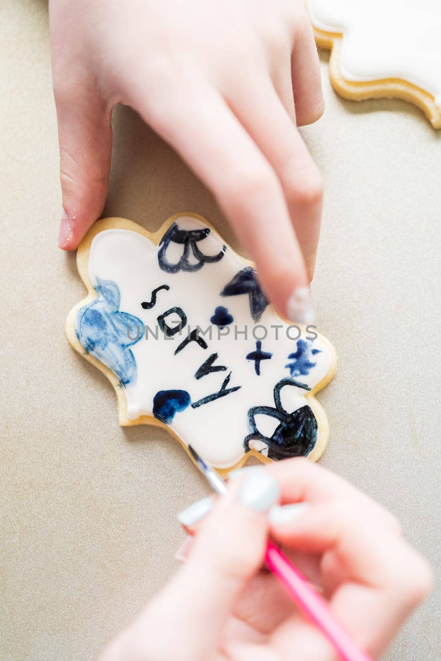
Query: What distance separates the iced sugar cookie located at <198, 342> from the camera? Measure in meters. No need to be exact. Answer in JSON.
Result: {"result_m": 0.19}
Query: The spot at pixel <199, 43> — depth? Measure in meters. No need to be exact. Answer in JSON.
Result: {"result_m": 0.16}
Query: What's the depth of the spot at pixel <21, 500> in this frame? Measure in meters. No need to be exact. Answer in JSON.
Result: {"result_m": 0.19}
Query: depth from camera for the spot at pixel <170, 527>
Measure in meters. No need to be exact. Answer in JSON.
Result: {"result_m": 0.19}
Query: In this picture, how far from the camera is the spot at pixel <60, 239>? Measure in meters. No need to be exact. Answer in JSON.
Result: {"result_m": 0.20}
